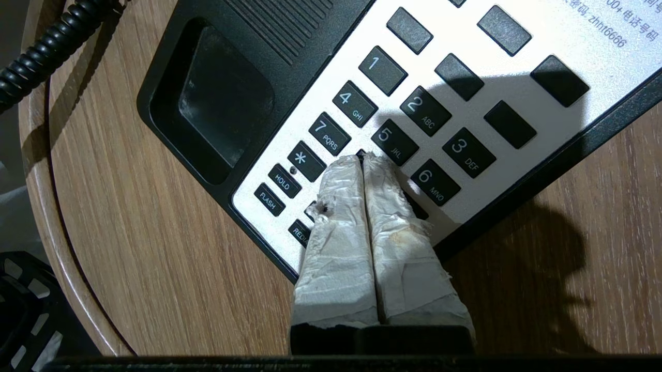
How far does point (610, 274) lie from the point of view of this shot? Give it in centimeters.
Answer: 14.2 cm
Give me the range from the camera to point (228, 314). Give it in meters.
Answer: 0.208 m
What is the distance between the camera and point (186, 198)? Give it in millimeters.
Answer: 202 mm
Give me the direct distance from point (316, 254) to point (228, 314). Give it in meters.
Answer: 0.152 m
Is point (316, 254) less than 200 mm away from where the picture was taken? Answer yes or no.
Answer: Yes
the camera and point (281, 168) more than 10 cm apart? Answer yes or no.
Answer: Yes
